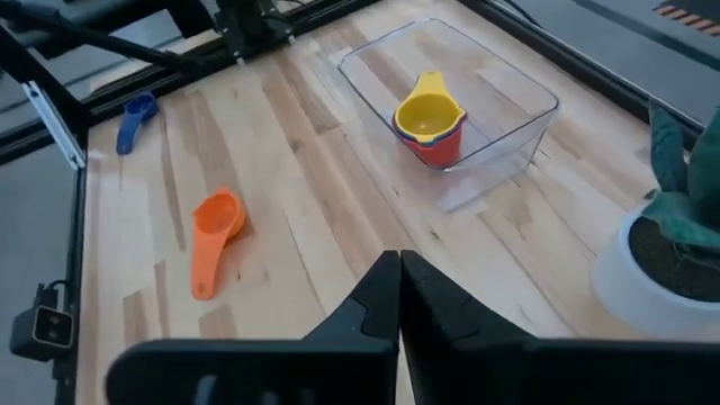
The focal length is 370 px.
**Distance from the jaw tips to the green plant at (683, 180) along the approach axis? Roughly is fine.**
Looks like 14 cm.

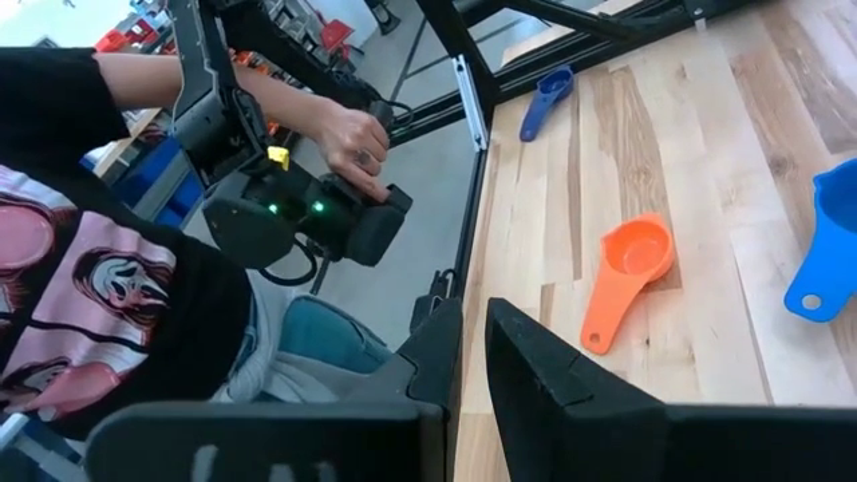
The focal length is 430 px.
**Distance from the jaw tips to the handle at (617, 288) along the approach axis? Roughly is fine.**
Looks like 26 cm.

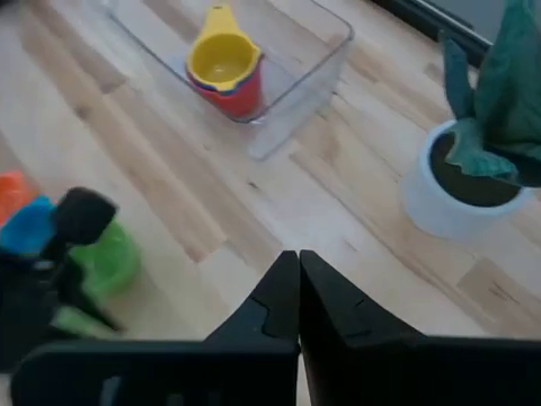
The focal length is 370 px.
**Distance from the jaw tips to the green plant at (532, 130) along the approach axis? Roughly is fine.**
Looks like 13 cm.

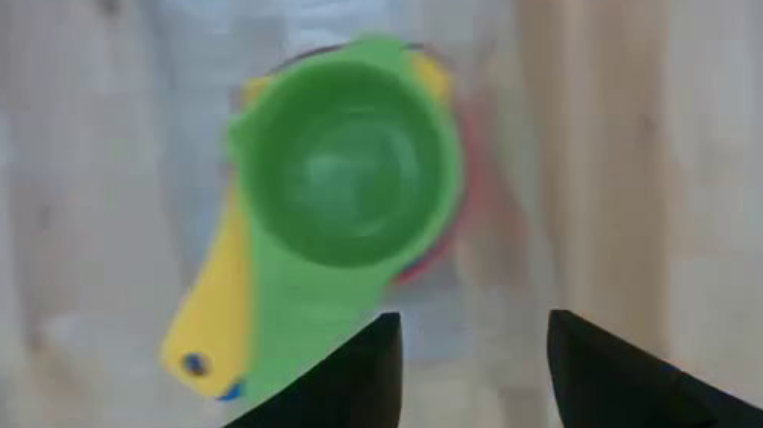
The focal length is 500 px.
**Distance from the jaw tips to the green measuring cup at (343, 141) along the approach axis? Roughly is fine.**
Looks like 8 cm.

